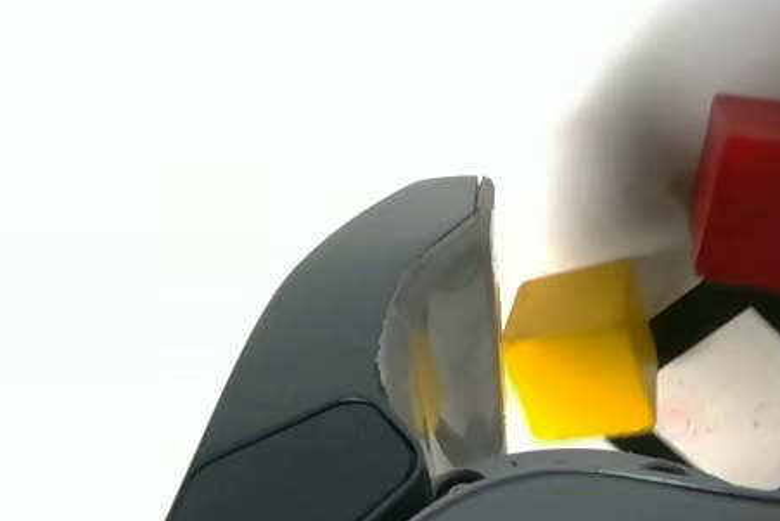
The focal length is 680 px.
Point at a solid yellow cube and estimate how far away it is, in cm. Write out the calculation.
Location: (578, 345)
Edge pixels: (563, 274), (595, 436)
Size in the image = √((595 - 563)² + (436 - 274)²) = 165 px
Physical size ≈ 5.3 cm
Distance from the camera = focal length × physical size / size in the image = 680 × 5.3 / 165 = 21.8 cm
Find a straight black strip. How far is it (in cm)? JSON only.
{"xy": [708, 307], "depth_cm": 23.0}
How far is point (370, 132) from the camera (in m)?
0.23
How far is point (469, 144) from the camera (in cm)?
22.1
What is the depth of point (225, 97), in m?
0.23
